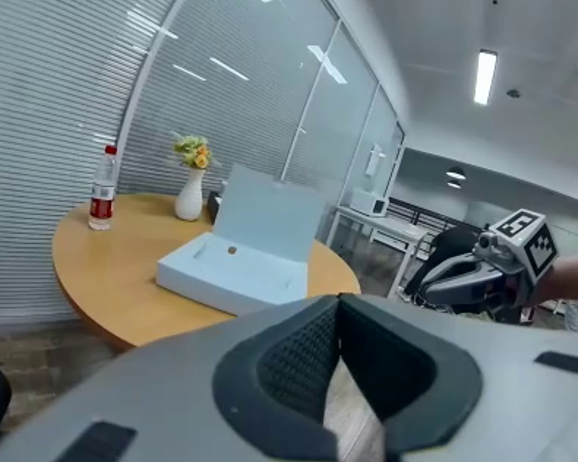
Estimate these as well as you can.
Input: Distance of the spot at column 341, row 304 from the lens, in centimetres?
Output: 10.8 centimetres
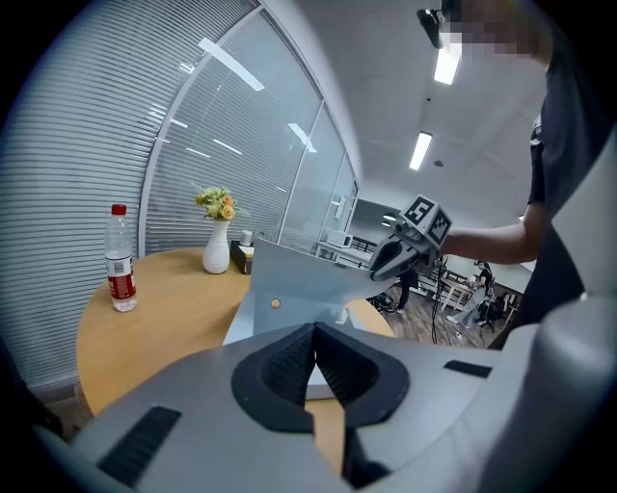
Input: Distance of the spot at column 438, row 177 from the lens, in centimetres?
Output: 294.4 centimetres
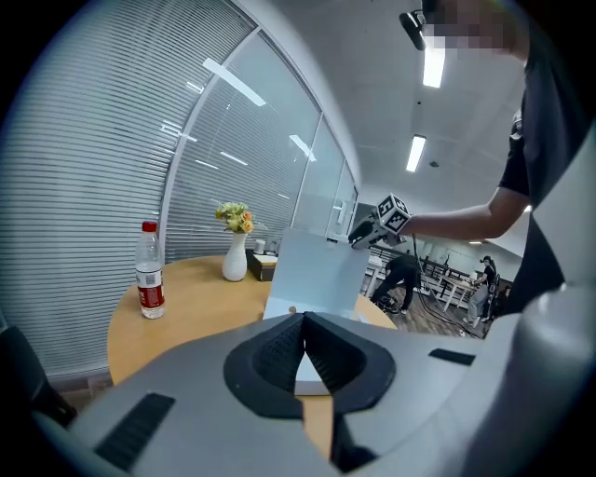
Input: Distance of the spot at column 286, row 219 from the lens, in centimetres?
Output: 138.3 centimetres
